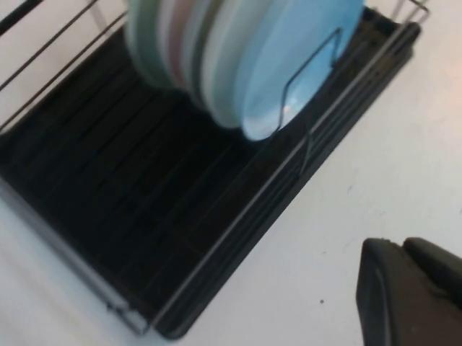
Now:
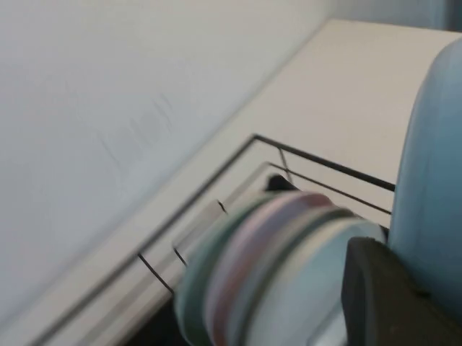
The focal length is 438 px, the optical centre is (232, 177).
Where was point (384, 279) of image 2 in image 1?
on the gripper
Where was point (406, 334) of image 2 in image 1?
on the gripper
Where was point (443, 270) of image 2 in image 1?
on the gripper
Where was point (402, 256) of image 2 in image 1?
on the gripper
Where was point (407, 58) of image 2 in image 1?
out of view
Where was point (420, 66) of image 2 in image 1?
out of view
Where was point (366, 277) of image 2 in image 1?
on the gripper
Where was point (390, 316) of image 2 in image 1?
on the gripper
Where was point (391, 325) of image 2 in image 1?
on the gripper
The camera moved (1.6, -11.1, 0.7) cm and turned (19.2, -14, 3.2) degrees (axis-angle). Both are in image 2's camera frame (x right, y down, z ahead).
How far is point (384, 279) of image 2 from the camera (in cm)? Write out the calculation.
Match in image 1: it moves with the camera, so can't triangulate
Depth by eye ≈ 9.0 cm
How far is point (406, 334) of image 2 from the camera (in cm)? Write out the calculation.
Match in image 1: it moves with the camera, so can't triangulate
Depth by eye ≈ 6.9 cm
